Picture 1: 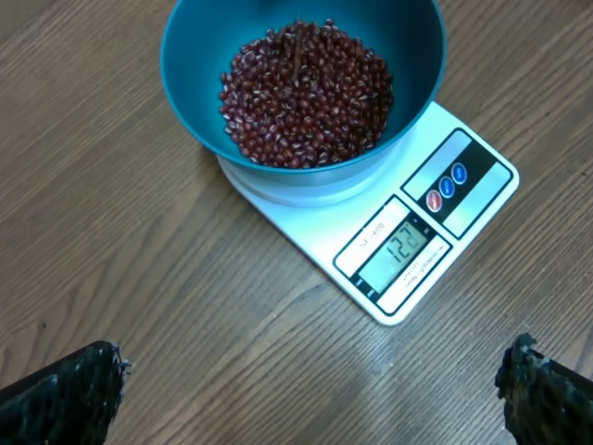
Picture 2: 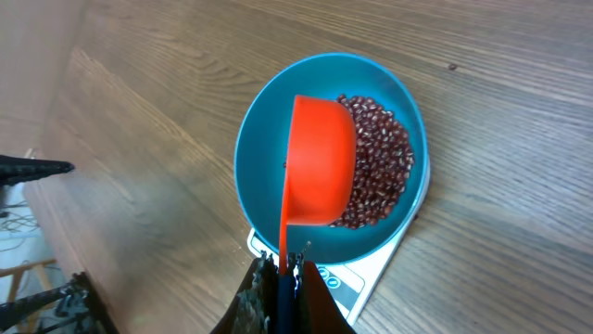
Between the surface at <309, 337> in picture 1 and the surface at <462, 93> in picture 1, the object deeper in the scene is the surface at <462, 93> in picture 1.
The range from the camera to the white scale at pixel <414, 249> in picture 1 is 10.8in.
